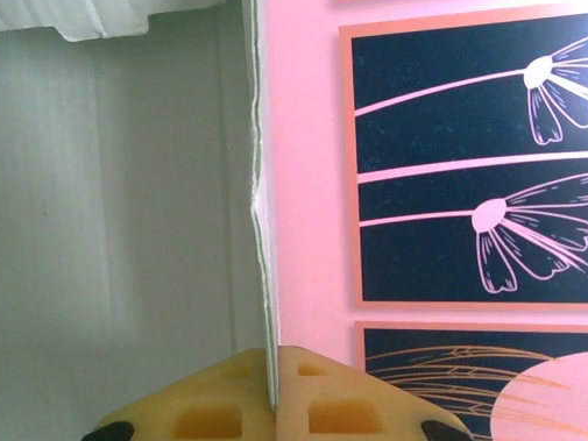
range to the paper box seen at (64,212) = 11.7 cm
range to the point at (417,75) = 43.7 cm
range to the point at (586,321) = 54.9 cm
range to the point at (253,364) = 8.5 cm
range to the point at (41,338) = 12.0 cm
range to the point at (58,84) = 11.4 cm
